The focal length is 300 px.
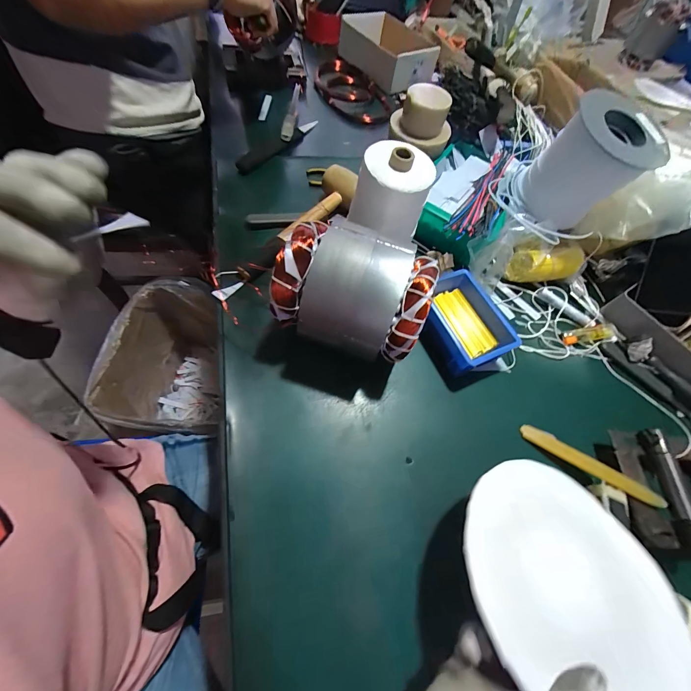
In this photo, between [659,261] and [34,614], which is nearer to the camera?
[34,614]

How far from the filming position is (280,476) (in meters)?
0.365

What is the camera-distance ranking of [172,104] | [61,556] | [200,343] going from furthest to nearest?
[200,343]
[172,104]
[61,556]

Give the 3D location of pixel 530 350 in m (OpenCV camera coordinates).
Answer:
(0.301, 0.008, 0.482)

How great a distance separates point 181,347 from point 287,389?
768 millimetres

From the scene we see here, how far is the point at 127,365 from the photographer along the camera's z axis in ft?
2.355

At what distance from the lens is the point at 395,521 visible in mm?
344

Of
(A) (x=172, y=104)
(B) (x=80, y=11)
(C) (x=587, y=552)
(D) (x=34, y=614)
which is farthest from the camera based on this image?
(A) (x=172, y=104)

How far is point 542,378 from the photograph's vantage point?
0.463 meters

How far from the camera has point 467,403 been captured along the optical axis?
427 millimetres

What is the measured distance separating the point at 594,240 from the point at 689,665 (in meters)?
0.547

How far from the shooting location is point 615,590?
26.5 cm

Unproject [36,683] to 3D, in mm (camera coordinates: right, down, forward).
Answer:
(-188, 205, 179)

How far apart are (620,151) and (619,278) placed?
25.5cm

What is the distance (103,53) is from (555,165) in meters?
0.820

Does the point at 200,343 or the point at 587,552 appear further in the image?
the point at 200,343

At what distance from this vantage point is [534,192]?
1.688 feet

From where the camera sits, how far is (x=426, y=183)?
38.4 cm

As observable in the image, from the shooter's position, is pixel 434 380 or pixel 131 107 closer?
pixel 434 380

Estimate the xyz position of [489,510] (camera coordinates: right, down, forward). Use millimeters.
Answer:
(137, 157, 282)

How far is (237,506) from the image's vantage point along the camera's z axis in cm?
34.6

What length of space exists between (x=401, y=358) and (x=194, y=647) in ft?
1.781

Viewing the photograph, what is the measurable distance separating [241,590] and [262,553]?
3.5 cm
